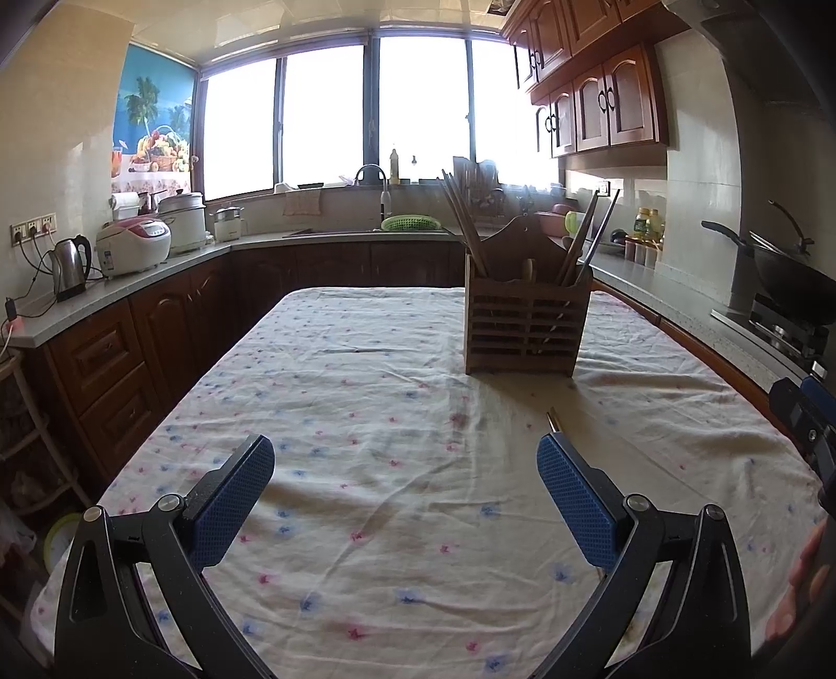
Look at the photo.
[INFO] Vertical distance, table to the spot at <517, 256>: 130 mm
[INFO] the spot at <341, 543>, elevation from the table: 0 mm
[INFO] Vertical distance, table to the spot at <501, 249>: 137 mm
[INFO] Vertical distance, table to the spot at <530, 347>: 35 mm
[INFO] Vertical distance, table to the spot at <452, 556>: 0 mm
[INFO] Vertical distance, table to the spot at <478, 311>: 74 mm
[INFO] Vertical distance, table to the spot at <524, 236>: 155 mm
